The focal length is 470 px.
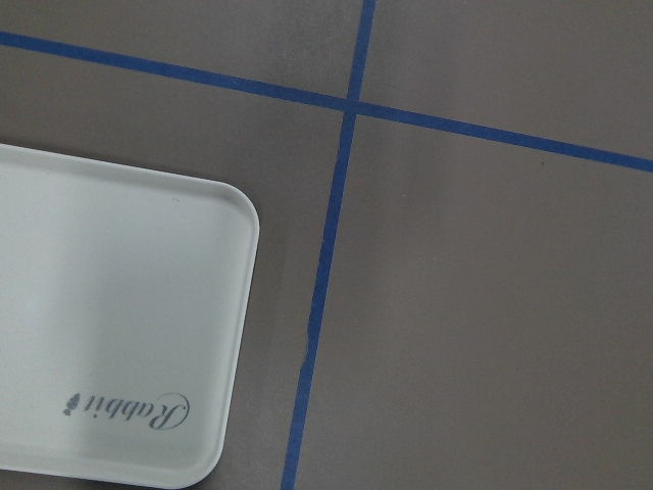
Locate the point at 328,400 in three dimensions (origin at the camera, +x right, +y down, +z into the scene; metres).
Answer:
(0.001, 0.122, 0.364)

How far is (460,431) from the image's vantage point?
1.223ft

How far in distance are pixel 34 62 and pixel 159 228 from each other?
156 mm

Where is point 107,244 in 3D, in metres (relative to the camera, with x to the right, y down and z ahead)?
(-0.163, 0.001, 0.351)

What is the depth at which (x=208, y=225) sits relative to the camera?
1.176ft

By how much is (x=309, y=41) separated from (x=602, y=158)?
262 mm

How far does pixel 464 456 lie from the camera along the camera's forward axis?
372 millimetres

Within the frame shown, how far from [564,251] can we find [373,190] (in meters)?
0.166

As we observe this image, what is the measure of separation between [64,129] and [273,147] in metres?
0.157

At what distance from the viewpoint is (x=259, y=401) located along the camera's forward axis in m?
0.358

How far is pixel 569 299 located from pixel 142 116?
0.370 metres

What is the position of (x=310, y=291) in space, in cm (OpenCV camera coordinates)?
(-1.2, 3.7, 36.6)

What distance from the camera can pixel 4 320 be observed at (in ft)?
1.120

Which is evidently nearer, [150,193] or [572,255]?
[150,193]

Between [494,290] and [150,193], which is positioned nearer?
[150,193]

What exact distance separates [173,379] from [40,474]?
0.380 feet

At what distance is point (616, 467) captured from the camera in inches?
15.13

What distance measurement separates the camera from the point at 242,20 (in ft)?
1.211

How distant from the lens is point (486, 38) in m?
0.389

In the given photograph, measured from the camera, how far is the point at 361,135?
375mm
